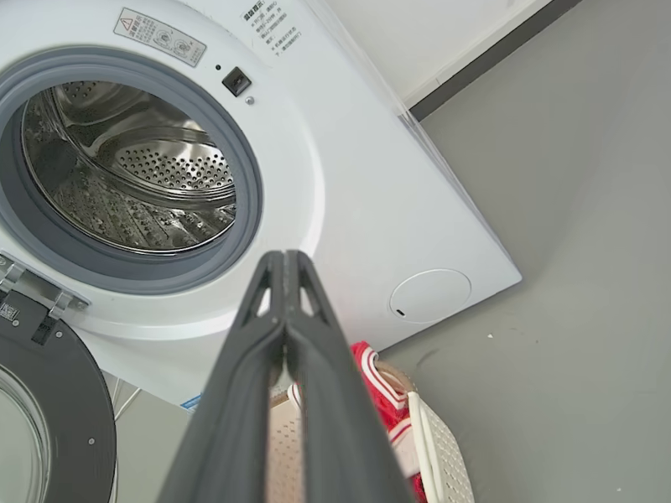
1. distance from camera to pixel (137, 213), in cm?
about 83.7 centimeters
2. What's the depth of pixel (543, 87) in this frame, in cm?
about 87.9 centimeters
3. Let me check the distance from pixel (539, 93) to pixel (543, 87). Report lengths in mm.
about 19 millimeters
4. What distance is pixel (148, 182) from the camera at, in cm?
about 86.6 centimeters
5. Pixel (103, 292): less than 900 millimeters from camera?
yes
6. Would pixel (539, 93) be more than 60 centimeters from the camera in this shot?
yes
